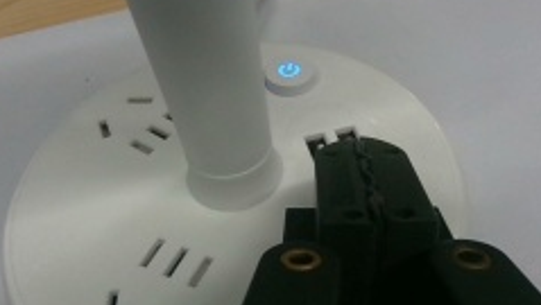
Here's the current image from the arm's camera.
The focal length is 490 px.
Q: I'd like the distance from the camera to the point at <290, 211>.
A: 9.6 centimeters
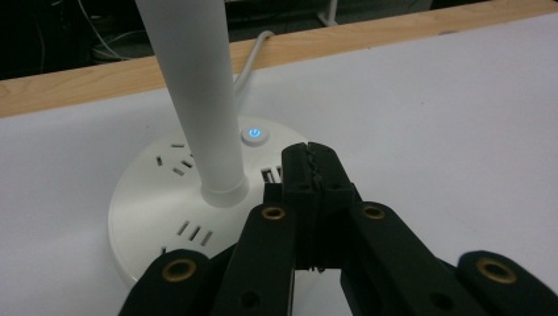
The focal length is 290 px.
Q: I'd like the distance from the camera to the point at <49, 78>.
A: 28.2 centimeters
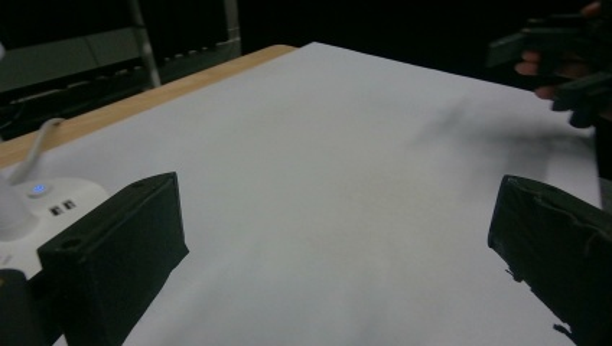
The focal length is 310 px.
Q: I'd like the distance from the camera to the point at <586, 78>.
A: 25.9 centimeters
